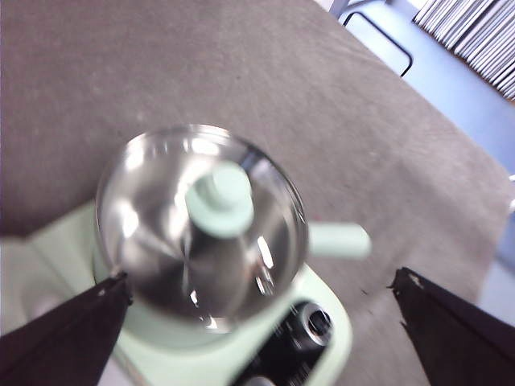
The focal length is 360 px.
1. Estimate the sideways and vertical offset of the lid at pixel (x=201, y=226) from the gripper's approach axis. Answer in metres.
left 0.043; down 0.036
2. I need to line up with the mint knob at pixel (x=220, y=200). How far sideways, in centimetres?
left 2.9
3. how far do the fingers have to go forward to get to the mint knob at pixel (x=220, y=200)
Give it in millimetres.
116
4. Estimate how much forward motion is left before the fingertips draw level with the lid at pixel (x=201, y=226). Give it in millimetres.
118
